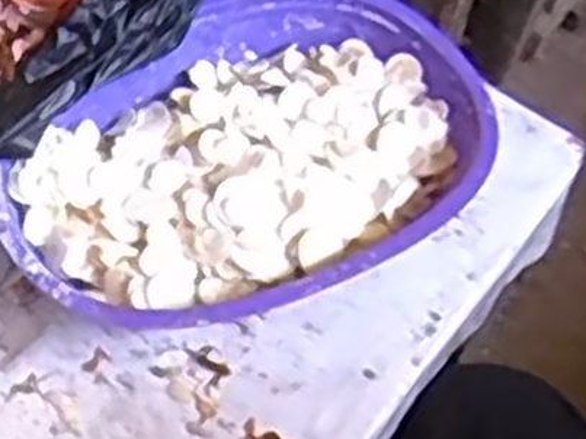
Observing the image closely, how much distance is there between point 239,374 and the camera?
642mm

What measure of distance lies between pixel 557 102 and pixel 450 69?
0.924 metres

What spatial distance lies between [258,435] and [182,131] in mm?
189

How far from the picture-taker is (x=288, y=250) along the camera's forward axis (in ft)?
2.068

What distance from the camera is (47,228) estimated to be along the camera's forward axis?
62.9 cm

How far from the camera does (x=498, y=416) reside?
2.283 ft

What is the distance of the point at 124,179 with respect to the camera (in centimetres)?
65.5

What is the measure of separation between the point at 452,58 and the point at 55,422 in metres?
0.332

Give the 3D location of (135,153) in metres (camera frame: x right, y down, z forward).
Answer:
(-0.096, -0.040, 0.671)

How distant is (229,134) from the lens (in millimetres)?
672

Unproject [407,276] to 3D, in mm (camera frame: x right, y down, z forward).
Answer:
(69, 35, 697)

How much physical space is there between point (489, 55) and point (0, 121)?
86.1 cm

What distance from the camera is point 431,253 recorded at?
2.339 feet

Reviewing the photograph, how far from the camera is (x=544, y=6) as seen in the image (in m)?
1.294

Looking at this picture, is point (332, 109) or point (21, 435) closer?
point (21, 435)

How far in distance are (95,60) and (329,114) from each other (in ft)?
0.493

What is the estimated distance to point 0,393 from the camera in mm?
615

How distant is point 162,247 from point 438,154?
18.2 cm

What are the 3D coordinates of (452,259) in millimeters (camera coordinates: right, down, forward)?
(97, 24, 712)
